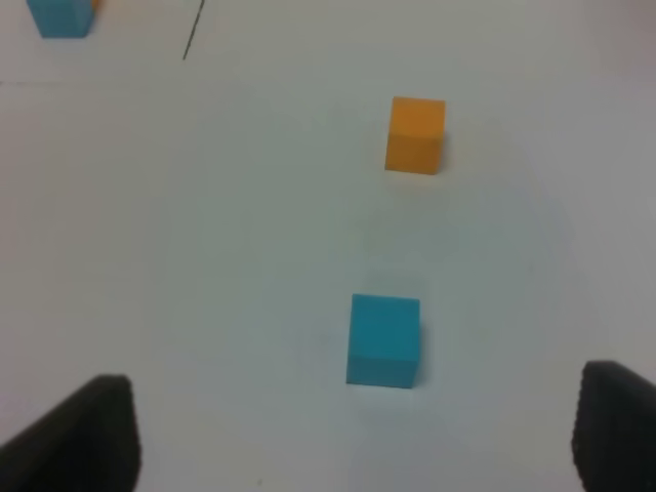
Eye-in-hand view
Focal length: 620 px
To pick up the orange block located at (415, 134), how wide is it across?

Approx. 40 millimetres.

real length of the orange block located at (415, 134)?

Approx. 56 millimetres.

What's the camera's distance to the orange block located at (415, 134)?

Approx. 462 millimetres.

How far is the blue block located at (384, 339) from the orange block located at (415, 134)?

Approx. 173 millimetres.

